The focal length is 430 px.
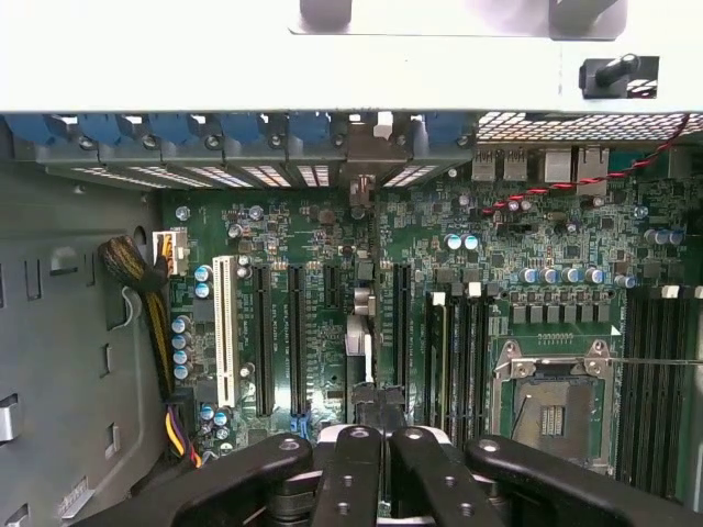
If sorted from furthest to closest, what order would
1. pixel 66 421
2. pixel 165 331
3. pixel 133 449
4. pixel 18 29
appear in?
pixel 165 331
pixel 133 449
pixel 66 421
pixel 18 29

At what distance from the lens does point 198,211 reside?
0.812ft

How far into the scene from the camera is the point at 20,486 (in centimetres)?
14.2

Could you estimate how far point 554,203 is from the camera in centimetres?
25.5

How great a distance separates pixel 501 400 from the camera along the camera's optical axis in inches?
10.41

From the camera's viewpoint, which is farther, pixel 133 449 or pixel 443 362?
pixel 443 362

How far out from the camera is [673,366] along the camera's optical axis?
0.869 feet

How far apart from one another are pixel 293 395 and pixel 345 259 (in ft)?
0.286

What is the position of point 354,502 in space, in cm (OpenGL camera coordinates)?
(0.1, -4.1, -7.5)

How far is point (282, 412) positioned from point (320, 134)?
0.602ft

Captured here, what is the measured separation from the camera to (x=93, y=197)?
186mm

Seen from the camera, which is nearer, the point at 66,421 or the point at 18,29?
the point at 18,29

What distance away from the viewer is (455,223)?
254 millimetres

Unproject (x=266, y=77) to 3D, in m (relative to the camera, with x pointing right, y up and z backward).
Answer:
(-0.019, 0.044, -0.099)

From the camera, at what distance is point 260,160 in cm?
14.3

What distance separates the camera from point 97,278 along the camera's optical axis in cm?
19.0

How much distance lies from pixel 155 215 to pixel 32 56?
156mm

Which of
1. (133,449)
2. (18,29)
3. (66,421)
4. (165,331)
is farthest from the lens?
(165,331)

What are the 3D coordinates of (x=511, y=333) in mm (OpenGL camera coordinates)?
(97, -39, -261)

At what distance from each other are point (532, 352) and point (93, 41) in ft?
0.849

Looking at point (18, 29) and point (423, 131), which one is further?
point (423, 131)

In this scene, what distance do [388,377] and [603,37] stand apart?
20.1cm

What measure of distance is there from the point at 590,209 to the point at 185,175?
22.4cm
